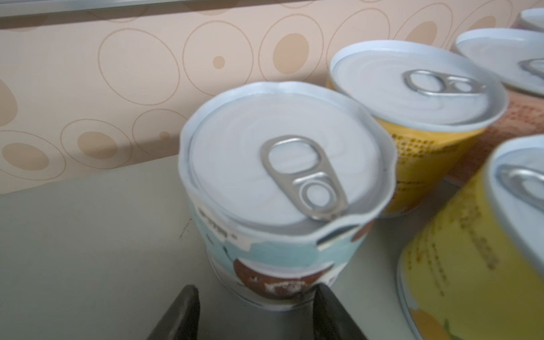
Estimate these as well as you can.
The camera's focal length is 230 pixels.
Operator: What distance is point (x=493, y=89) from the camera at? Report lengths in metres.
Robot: 0.109m
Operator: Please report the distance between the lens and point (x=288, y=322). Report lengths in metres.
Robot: 0.097m
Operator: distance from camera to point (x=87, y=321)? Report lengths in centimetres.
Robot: 9.2cm
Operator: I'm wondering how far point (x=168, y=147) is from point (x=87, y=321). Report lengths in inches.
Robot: 13.8in
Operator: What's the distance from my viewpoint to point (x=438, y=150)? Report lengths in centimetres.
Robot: 9.7cm
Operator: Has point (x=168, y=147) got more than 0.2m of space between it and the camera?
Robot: yep
